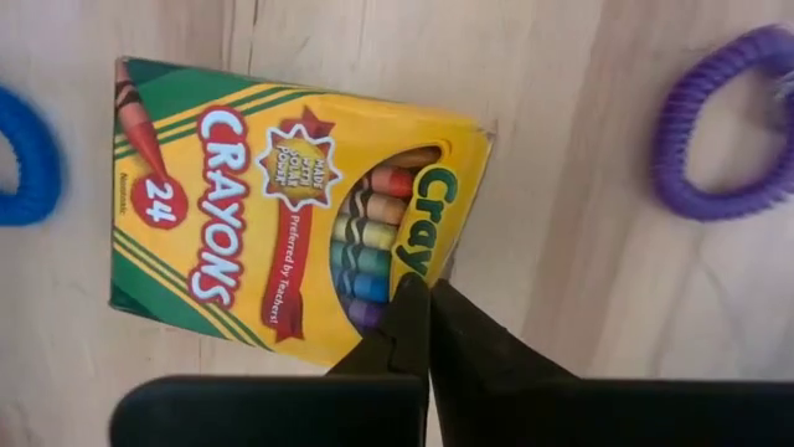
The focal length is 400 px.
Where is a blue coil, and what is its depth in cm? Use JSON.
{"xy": [25, 157], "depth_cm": 12.8}
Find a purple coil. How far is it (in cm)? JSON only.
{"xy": [727, 124], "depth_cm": 12.2}
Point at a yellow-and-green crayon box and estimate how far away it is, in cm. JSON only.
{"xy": [292, 204], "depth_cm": 10.3}
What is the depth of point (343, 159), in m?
0.10
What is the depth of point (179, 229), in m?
0.11
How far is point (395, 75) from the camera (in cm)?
12.3
